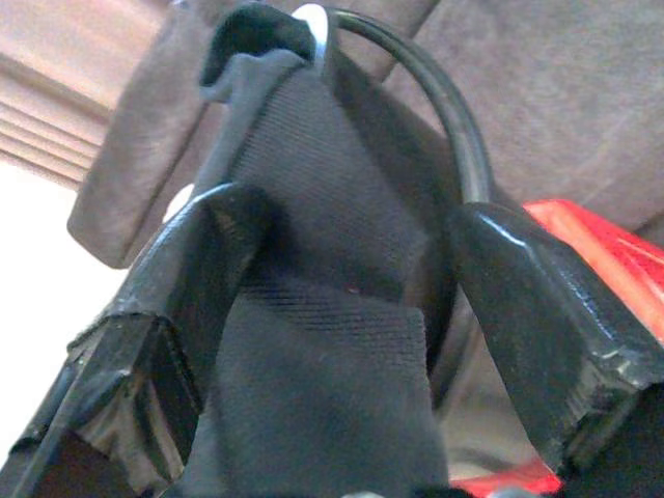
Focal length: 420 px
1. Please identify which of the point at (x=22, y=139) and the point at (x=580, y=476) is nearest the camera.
point at (x=580, y=476)
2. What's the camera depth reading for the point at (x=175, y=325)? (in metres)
0.062
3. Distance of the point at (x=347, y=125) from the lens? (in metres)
0.118
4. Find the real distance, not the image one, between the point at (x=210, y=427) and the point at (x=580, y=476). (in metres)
0.069
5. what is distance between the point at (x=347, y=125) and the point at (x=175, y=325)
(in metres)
0.077
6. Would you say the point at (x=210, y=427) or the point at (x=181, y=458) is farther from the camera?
point at (x=210, y=427)
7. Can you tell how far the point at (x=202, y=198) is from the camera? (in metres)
0.082
